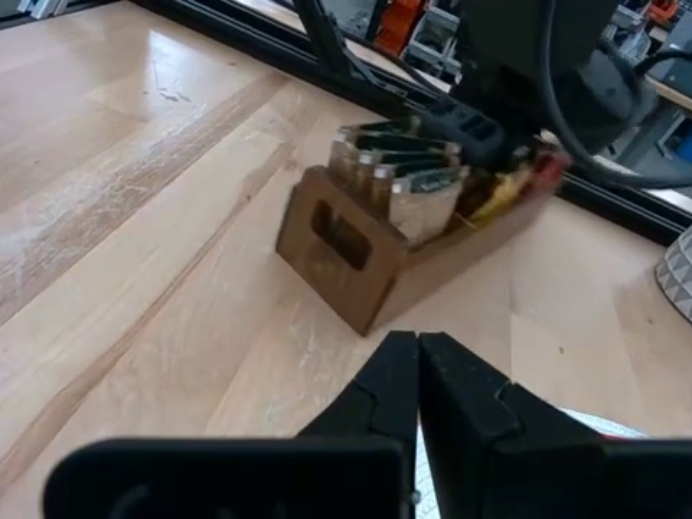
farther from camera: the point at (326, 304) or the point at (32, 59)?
point at (32, 59)
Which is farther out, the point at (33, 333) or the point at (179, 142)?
point at (179, 142)
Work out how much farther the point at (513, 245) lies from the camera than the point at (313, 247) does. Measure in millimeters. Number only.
118
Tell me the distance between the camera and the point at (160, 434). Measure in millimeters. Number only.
182
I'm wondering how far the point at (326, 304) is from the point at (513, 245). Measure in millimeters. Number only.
188
